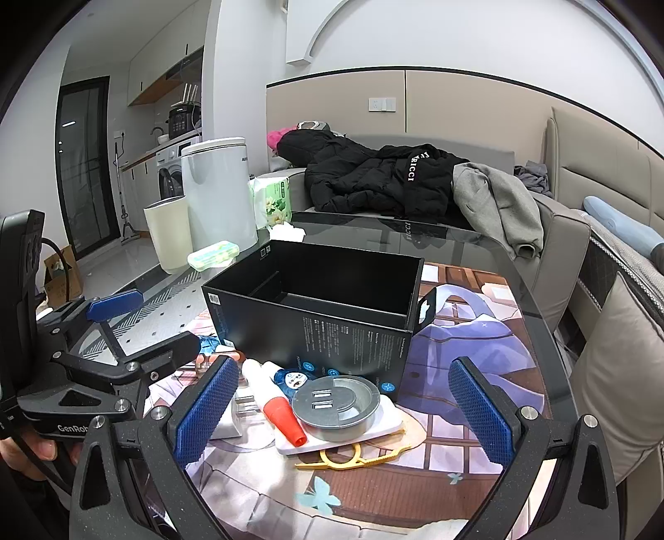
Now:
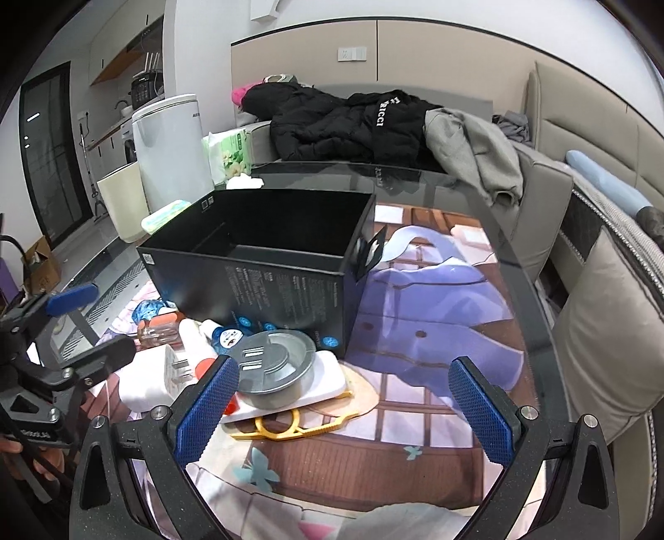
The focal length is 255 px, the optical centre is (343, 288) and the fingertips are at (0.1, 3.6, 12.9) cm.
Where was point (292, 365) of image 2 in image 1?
[357, 406]
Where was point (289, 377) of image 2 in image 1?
[359, 416]
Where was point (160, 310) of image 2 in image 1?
[217, 347]
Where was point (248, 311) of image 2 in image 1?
[314, 357]
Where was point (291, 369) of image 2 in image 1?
[358, 409]
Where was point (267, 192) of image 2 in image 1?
[322, 248]
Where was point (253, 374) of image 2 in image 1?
[325, 412]
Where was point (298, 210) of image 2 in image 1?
[351, 268]
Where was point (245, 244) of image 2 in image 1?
[296, 294]
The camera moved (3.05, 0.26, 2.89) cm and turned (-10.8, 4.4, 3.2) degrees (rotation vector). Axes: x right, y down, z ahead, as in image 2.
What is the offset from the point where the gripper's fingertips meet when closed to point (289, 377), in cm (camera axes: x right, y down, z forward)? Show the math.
Match in image 1: (359, 416)
Lens distortion: too large to triangulate
Depth ~ 12.4 cm
Right of the camera ~ -2.8 cm
Down from the camera ~ 4.6 cm
From the fingertips = (right, down, depth) - fingertips = (-2.8, 4.6, 12.4) - (0.1, 3.6, 12.9) = (-2.9, 1.0, -0.5) cm
Between the fingers? maybe
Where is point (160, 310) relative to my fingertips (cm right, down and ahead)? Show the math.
Match in image 1: (217, 347)
Lens distortion: too large to triangulate
Depth ~ 18.3 cm
Right of the camera ~ -16.3 cm
Down from the camera ~ 2.0 cm
From the fingertips = (right, down, depth) - fingertips = (-16.3, 2.0, 18.3) - (0.1, 3.6, 12.9) = (-16.4, -1.6, 5.4) cm
Between the fingers? no
